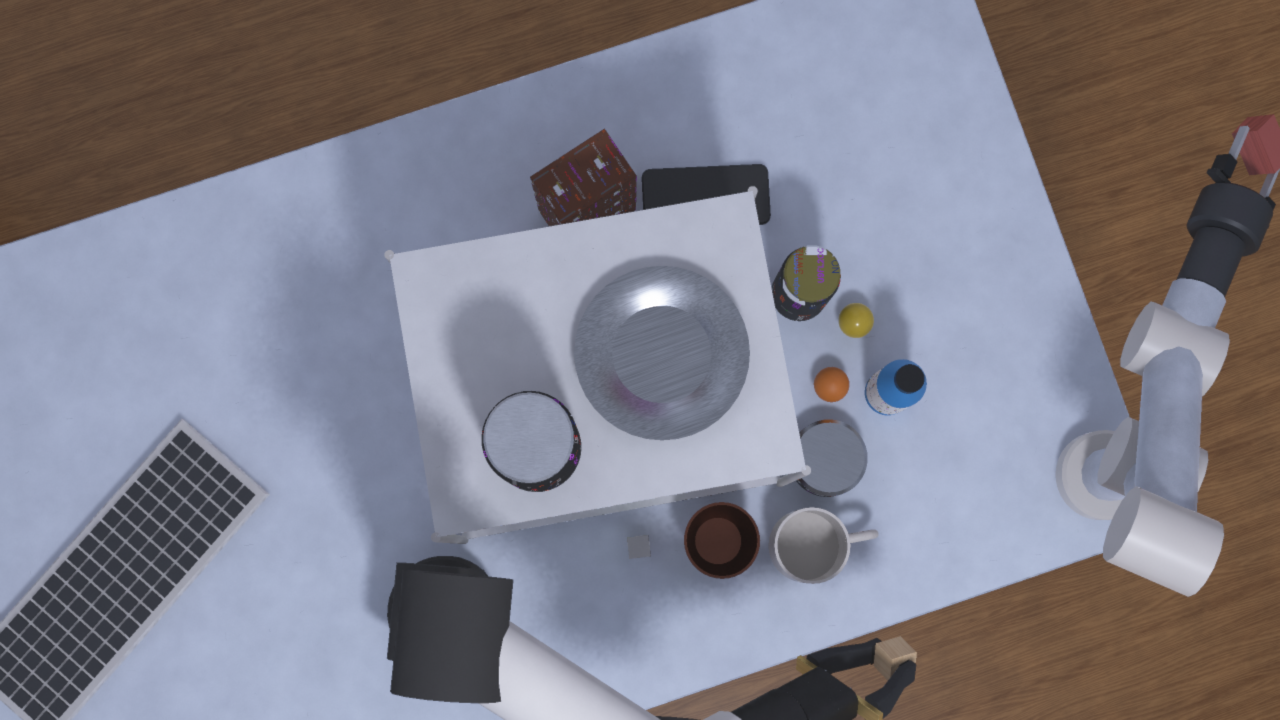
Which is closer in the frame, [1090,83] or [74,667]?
[74,667]

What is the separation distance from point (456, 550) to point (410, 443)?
131mm

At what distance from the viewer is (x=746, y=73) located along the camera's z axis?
190.6cm

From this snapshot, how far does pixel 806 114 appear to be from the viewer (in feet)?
6.235

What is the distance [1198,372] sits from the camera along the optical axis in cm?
165.4

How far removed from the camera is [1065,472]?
5.969 ft

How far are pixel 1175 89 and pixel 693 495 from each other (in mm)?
1498

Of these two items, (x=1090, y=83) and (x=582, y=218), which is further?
(x=1090, y=83)

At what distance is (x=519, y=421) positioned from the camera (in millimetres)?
1440

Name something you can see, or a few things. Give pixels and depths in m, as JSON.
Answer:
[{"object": "ball", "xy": [856, 320], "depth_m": 1.832}, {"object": "keyboard", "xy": [122, 575], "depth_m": 1.816}]

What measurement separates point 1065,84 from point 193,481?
5.696ft

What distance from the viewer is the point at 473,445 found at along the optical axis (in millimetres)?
1578

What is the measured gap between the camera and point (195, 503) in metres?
1.826

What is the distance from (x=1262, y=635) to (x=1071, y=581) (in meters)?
0.331

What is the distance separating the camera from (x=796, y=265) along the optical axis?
173.4 cm

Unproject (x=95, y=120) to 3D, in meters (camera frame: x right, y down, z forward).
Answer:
(-0.945, -0.416, 2.856)

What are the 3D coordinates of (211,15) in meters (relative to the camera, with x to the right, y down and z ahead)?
(-0.750, -0.603, 2.880)

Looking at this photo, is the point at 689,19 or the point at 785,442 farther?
the point at 689,19
